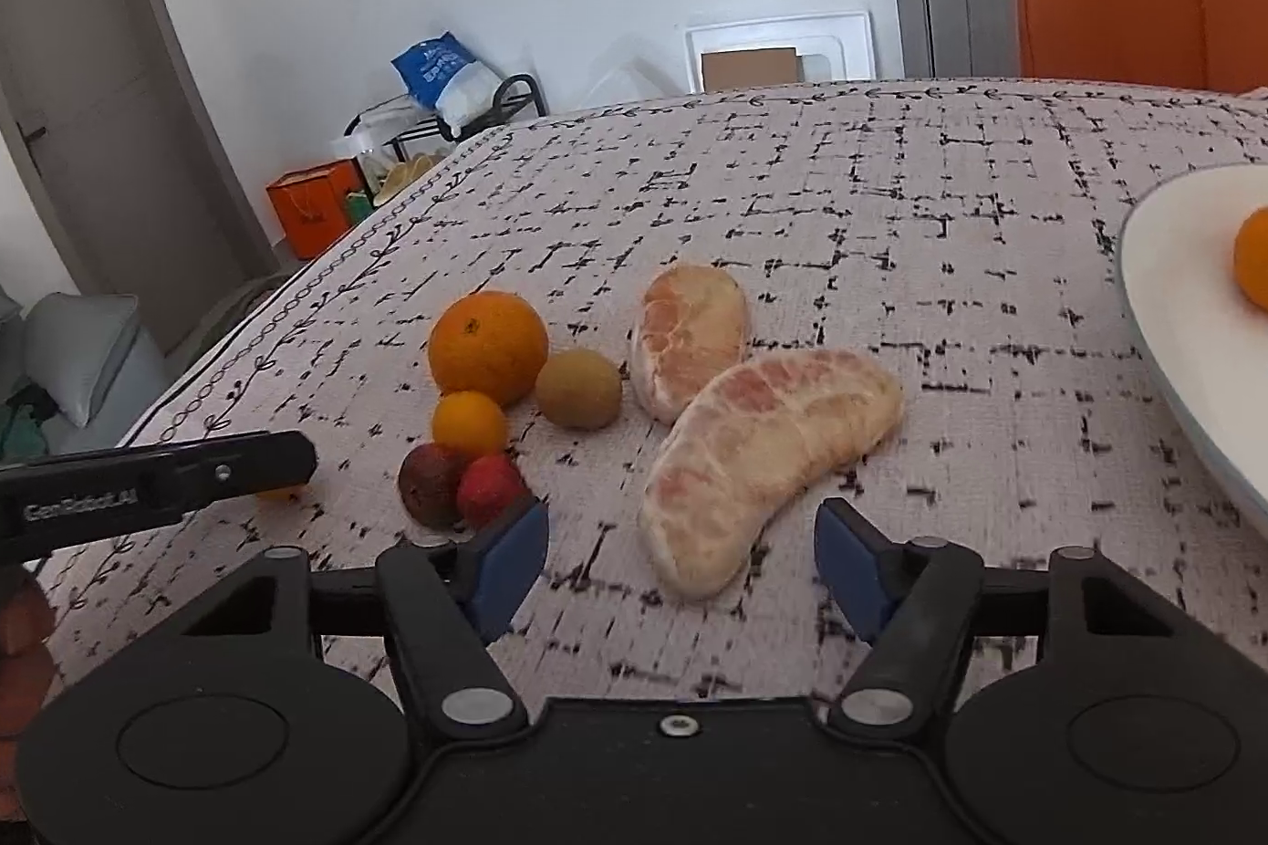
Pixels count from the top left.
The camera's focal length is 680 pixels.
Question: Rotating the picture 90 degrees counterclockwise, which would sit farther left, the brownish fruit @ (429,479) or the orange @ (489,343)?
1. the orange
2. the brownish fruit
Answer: 1. the orange

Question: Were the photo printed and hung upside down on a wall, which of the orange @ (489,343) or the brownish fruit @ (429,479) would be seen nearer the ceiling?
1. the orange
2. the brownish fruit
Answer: 2. the brownish fruit

